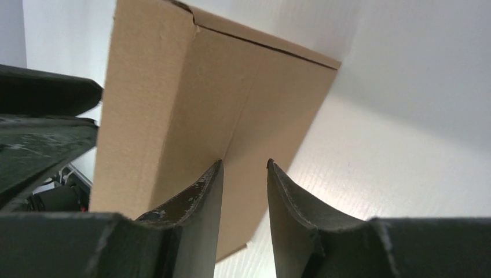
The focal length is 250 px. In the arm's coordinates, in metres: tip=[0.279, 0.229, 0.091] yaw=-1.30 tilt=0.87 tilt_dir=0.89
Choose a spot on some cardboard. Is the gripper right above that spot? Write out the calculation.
Cardboard: at (215, 91)
Where the gripper would land: (288, 146)
Error right in the picture: about 0.003 m
Error up in the picture: about 0.046 m
Picture right, in the arm's axes = (cos(yaw), sin(yaw)) = (cos(-1.30), sin(-1.30)) = (0.267, -0.964)
Picture up, in the arm's axes = (-sin(yaw), cos(yaw)) = (0.964, 0.267)
Move = error right * picture right + error up * picture up = 0.003 * (0.267, -0.964) + 0.046 * (0.964, 0.267) = (0.045, 0.009) m
New position = tip + move = (0.279, 0.229) + (0.045, 0.009) = (0.324, 0.238) m
Length of the move = sqrt(0.045^2 + 0.009^2) = 0.046 m
Lined up (within 0.02 m)? 0.046 >= 0.02, so no
